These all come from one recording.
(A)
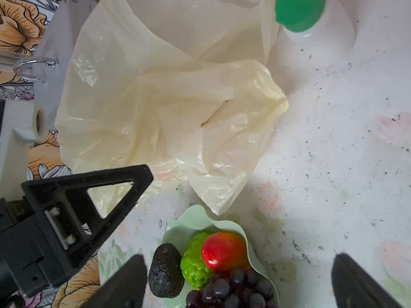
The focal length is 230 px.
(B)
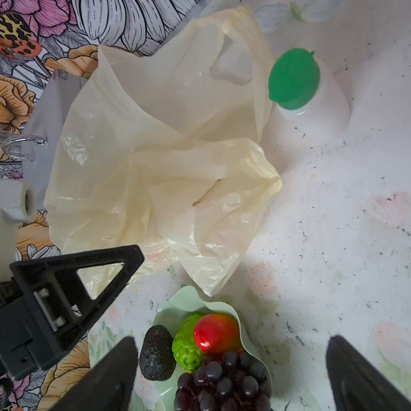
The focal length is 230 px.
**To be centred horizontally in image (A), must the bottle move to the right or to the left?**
left

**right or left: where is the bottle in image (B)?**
right

